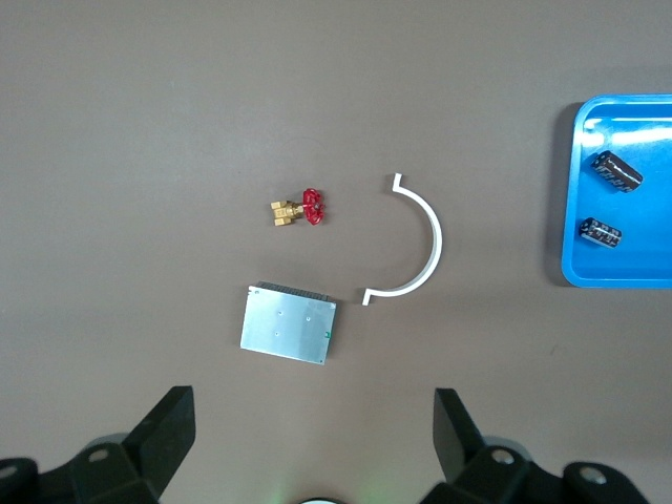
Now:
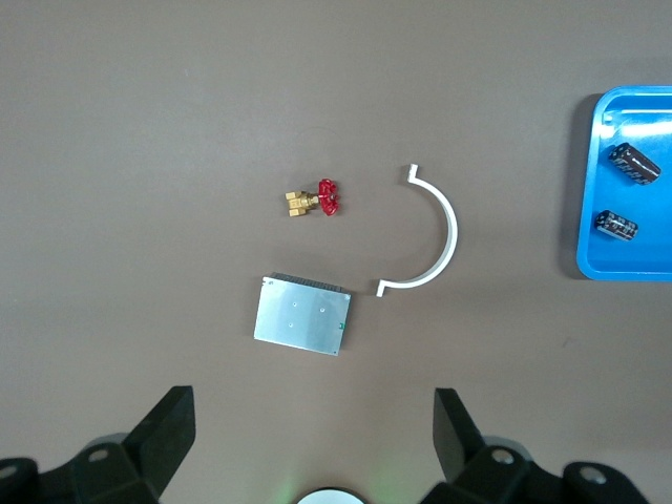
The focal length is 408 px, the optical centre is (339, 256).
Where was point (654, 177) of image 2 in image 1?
[636, 185]
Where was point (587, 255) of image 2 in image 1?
[572, 262]
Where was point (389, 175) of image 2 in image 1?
[373, 184]
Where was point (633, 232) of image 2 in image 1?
[617, 239]
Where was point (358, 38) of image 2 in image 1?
[341, 49]
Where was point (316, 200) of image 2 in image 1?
[301, 209]
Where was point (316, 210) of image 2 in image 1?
[301, 219]
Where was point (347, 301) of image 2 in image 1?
[332, 310]
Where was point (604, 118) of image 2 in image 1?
[585, 126]
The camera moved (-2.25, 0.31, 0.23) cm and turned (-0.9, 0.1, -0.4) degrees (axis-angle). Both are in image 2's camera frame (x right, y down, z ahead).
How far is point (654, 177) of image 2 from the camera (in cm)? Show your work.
In image 1: (636, 185)
Lens distortion: small
Corrected for the turn = (636, 185) rotated by (0.9, -0.1, 0.4) degrees = (636, 181)
Shift in x = 636 - 654 = -18 px
Pixels from centre = 636 - 339 = 297 px
Depth = (focal length * move right - pixels from centre * move ahead) / shift = (408 * (-2.25) - 297 * 0.23) / (-18) = (-918 - 68.31) / (-18) = -986.31 / (-18) = 54.8 cm
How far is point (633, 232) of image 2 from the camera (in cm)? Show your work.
In image 1: (617, 239)
Lens distortion: small
Corrected for the turn = (617, 239) rotated by (0.9, -0.1, 0.4) degrees = (616, 235)
Shift in x = 616 - 633 = -17 px
Pixels from centre = 616 - 339 = 277 px
Depth = (focal length * move right - pixels from centre * move ahead) / shift = (408 * (-2.25) - 277 * 0.23) / (-17) = (-918 - 63.71) / (-17) = -981.71 / (-17) = 57.7 cm
